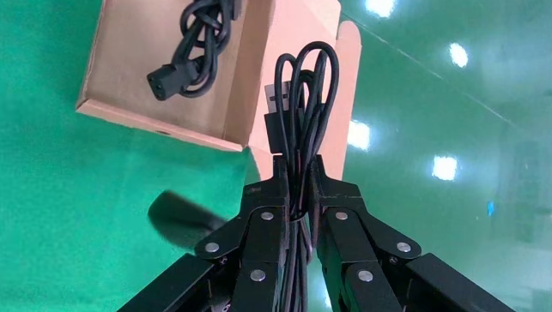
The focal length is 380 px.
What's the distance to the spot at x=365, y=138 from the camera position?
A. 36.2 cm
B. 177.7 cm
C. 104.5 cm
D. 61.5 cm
D
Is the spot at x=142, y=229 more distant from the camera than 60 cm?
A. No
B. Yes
A
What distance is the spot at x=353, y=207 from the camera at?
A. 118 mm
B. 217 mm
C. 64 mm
A
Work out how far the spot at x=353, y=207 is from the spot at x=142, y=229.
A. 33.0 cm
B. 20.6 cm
A
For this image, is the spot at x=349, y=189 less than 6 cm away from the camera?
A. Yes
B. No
B
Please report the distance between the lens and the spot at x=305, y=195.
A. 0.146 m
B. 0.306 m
A
